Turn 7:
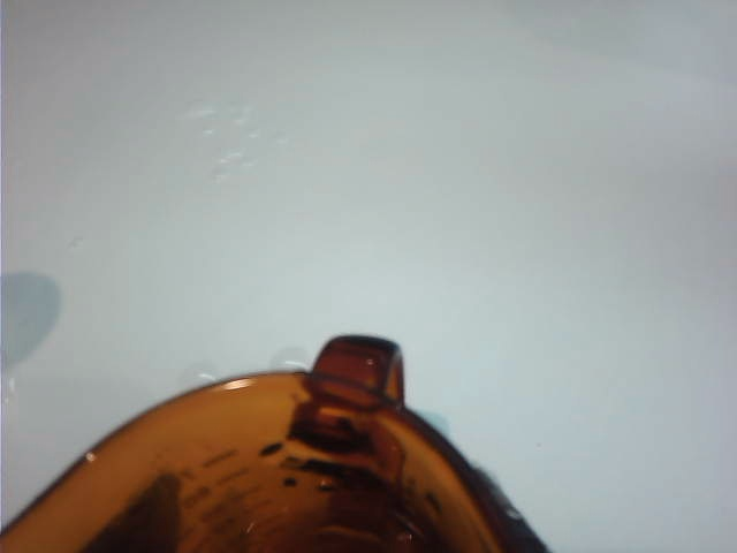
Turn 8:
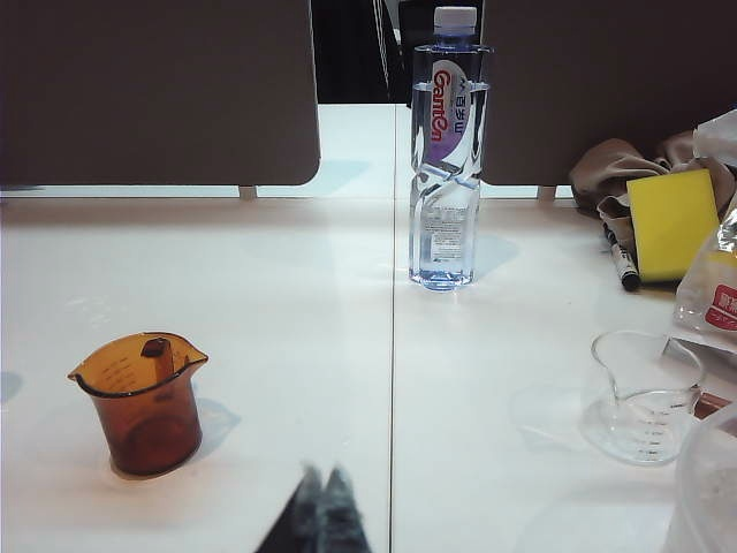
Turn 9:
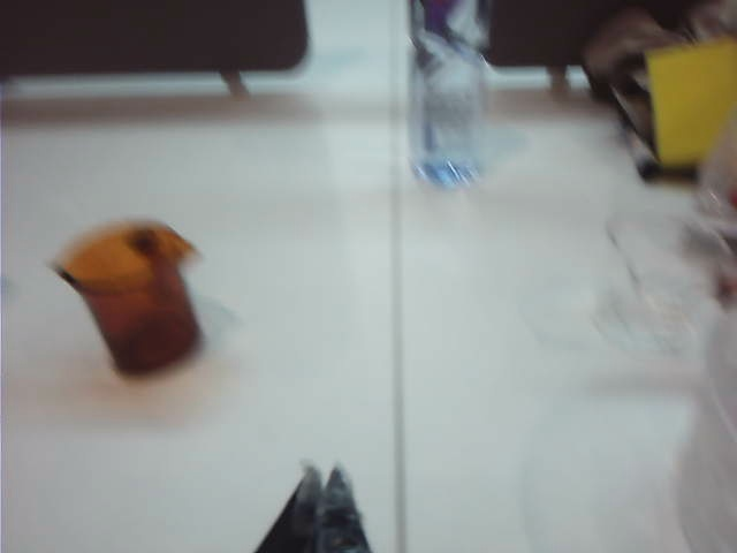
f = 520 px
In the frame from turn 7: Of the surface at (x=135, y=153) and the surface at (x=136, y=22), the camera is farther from the surface at (x=136, y=22).
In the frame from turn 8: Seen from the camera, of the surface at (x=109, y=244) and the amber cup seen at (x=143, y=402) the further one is the surface at (x=109, y=244).
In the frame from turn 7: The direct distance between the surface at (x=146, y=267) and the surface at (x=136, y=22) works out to 8.8 inches.
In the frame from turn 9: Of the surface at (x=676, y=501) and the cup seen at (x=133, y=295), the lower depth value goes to the surface at (x=676, y=501).
